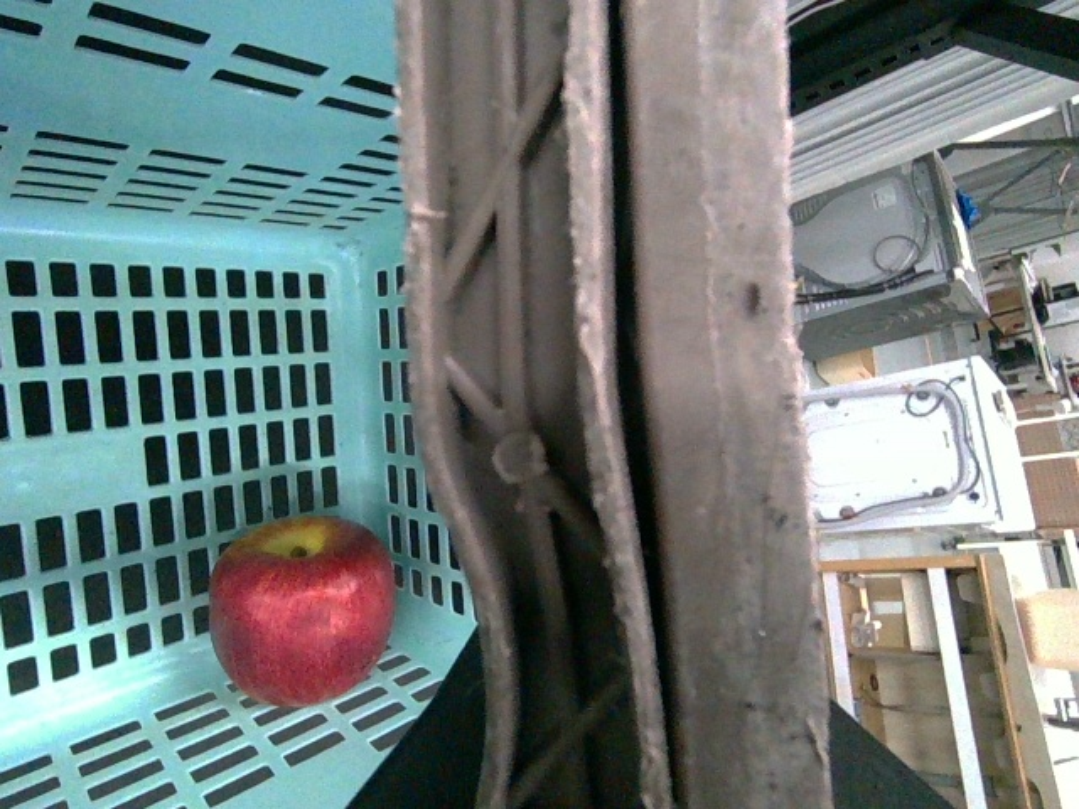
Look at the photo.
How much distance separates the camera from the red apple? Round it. 0.27 m
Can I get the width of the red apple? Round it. 0.08 m
